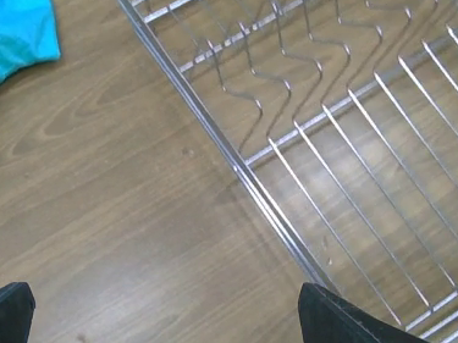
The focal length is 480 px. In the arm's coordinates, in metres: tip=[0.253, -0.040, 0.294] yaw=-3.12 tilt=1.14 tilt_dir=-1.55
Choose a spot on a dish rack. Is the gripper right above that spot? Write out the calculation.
Dish rack: pixel (378, 81)
Where the gripper would land: (178, 337)
Offset right in the picture ≈ 0.196 m
Offset up in the picture ≈ 0.246 m
Picture right, in the arm's axes = (cos(yaw), sin(yaw)) = (cos(-3.12), sin(-3.12)) = (-1.000, -0.022)
Picture up, in the arm's axes = (-sin(yaw), cos(yaw)) = (0.022, -1.000)
Move = offset right × picture right + offset up × picture up = 0.196 × (-1.000, -0.022) + 0.246 × (0.022, -1.000) = (-0.191, -0.250) m
New position = tip + move = (0.253, -0.040) + (-0.191, -0.250) = (0.062, -0.290) m
Distance to move = √((-0.191)² + (-0.250)²) = 0.315 m
Lined up (within 0.02 m)? 0.315 ≥ 0.02, so no
